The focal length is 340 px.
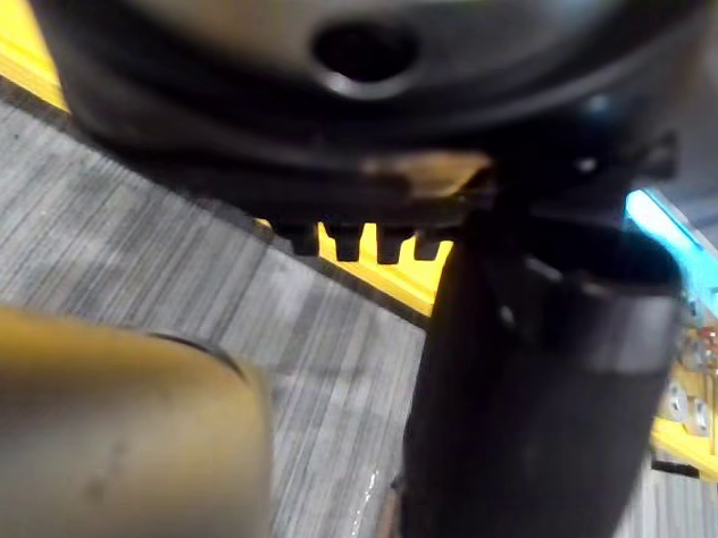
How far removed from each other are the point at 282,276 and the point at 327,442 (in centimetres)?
33.8

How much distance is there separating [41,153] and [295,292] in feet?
1.475

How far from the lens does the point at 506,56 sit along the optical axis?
1.50 inches

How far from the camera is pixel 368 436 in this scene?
0.691 metres

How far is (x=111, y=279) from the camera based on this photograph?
54.9 cm

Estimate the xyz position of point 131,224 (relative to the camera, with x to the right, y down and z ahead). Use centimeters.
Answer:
(-37.4, -7.3, 57.8)

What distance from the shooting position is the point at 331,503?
0.627m

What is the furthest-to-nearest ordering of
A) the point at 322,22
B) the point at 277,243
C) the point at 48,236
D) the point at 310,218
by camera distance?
the point at 277,243 → the point at 48,236 → the point at 310,218 → the point at 322,22

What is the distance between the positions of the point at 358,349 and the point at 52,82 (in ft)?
1.990

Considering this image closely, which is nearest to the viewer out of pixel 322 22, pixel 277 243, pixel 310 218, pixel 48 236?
pixel 322 22

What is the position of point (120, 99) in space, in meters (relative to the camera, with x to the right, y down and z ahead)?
(-0.035, -0.025, 0.053)

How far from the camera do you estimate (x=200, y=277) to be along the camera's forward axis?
60.9 centimetres

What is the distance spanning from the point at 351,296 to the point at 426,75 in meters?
0.707

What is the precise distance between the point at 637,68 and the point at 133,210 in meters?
0.685

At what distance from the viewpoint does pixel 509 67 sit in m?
0.039

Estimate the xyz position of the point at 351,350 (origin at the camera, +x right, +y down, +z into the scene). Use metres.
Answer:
(-0.015, 0.174, 0.715)

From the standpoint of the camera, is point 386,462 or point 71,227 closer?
point 71,227

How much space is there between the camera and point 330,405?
0.667 m

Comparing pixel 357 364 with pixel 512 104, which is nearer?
pixel 512 104

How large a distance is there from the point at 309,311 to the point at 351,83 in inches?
26.12

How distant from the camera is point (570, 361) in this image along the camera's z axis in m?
0.036

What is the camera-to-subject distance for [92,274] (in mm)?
539

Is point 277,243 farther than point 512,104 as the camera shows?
Yes
